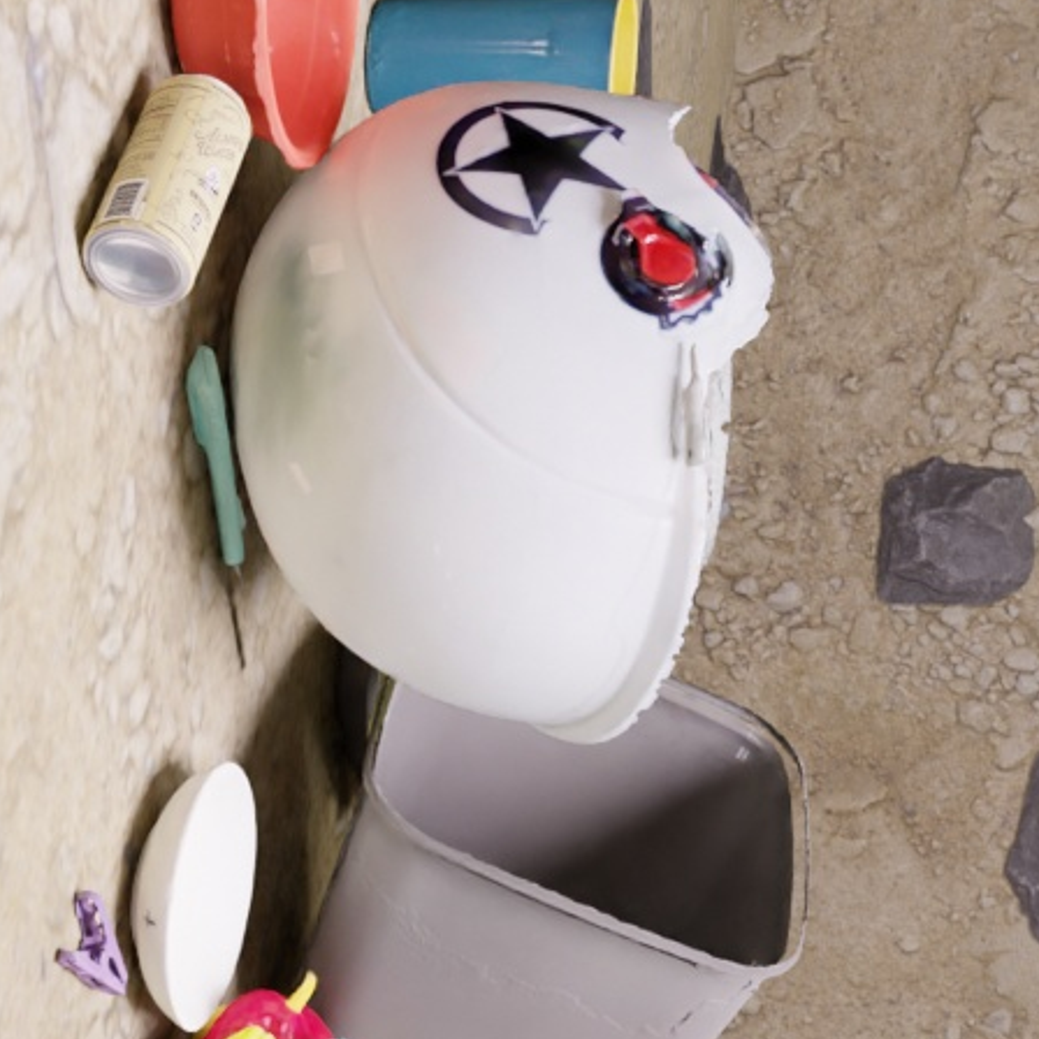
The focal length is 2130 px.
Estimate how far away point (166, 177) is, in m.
0.70
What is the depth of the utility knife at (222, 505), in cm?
86.7
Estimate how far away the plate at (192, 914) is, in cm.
83.4
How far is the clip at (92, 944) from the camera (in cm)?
76.3
